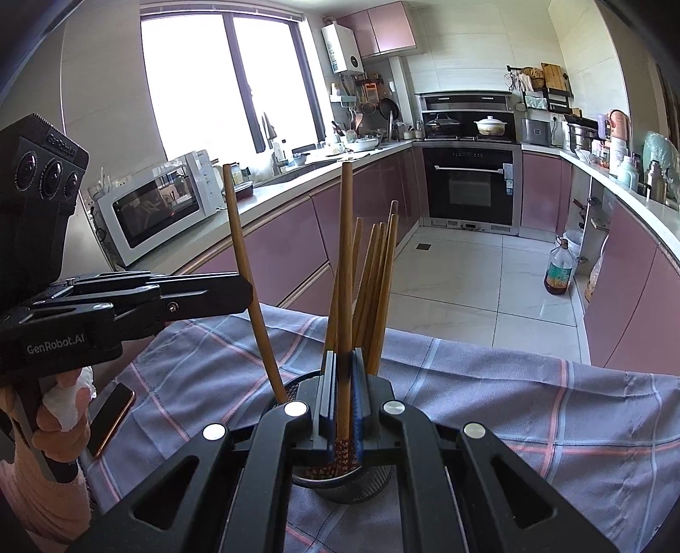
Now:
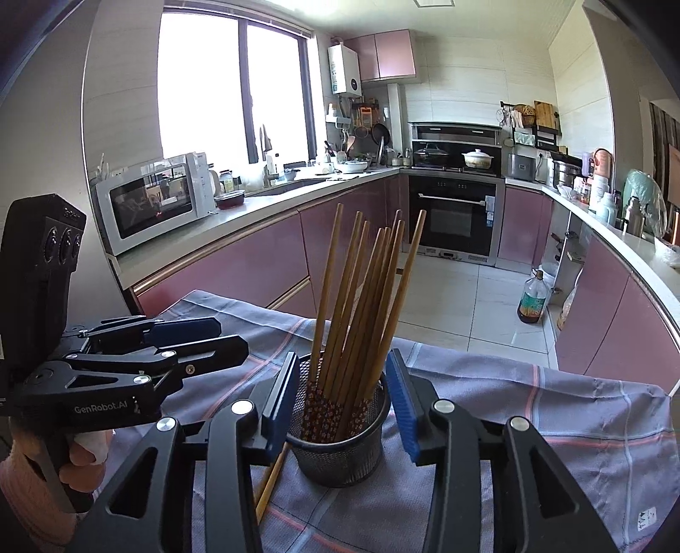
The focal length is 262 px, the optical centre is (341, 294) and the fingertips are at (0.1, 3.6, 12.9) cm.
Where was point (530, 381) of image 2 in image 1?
[557, 381]
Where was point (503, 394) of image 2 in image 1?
[527, 397]
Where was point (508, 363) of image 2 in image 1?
[534, 360]
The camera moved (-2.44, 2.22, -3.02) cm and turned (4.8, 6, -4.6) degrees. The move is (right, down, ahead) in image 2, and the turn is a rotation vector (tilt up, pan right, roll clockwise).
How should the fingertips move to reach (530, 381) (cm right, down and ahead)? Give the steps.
Match in image 1: (557, 381)
Lens distortion: too large to triangulate
Depth by eye ~ 23.6 cm
Right of the camera ~ 22.3 cm
Down from the camera ~ 10.2 cm
From the fingertips = (right, down, depth) - fingertips = (22.3, 10.2, 23.6) - (0.1, 3.6, 12.9) = (22.2, 6.6, 10.7) cm
If I closed now, would that point be between the fingertips? no
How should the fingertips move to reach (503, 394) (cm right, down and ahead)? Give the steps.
Match in image 1: (527, 397)
Lens distortion: too large to triangulate
Depth by eye ~ 23.5 cm
Right of the camera ~ 18.0 cm
Down from the camera ~ 11.1 cm
From the fingertips = (right, down, depth) - fingertips = (18.0, 11.1, 23.5) - (0.1, 3.6, 12.9) = (17.9, 7.5, 10.6) cm
If I closed now, would that point be between the fingertips? no
